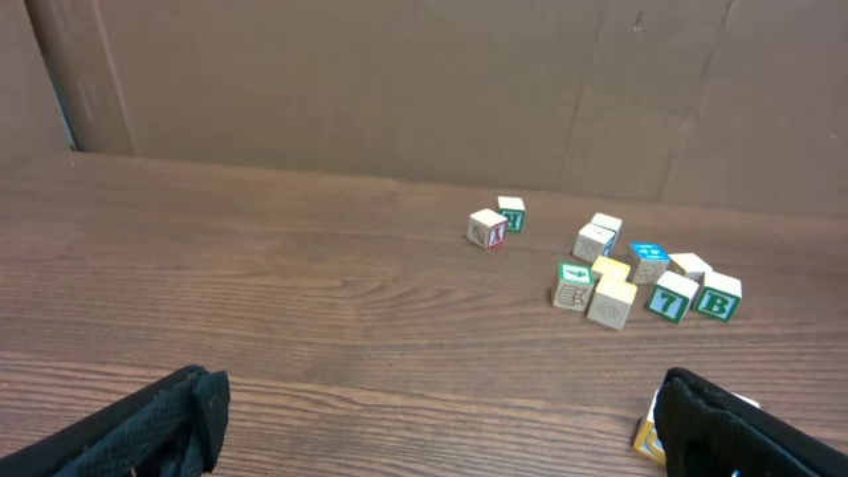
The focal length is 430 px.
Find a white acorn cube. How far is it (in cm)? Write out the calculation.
Position in the image: (486, 223)
Edges: (468, 225), (504, 232)
Span in the image = sqrt((504 - 468)^2 + (232 - 225)^2) = 37 px
Real span: about 4.0 cm
Depth = focal length * real span / span in the image = 430 * 4.0 / 37 = 46.5 cm
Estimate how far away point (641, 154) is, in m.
0.585
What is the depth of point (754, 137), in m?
0.562
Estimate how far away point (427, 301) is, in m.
0.387
